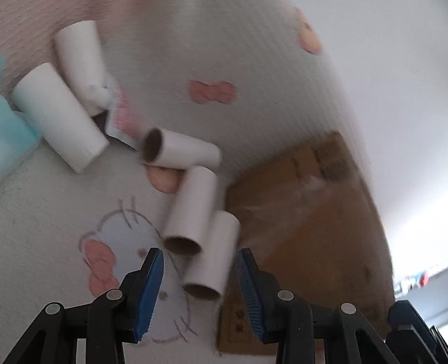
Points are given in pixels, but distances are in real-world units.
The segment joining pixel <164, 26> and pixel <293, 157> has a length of two hundred twenty-seven millimetres.
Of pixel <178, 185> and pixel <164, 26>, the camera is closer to pixel <164, 26>.
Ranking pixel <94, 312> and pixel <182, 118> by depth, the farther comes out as pixel <182, 118>.
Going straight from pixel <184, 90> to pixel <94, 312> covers two hundred fifty-two millimetres.
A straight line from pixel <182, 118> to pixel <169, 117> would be seventeen millimetres long.
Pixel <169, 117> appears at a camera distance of two hundred seventy-four millimetres.
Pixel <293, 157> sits two hundred eighty-five millimetres from the camera.
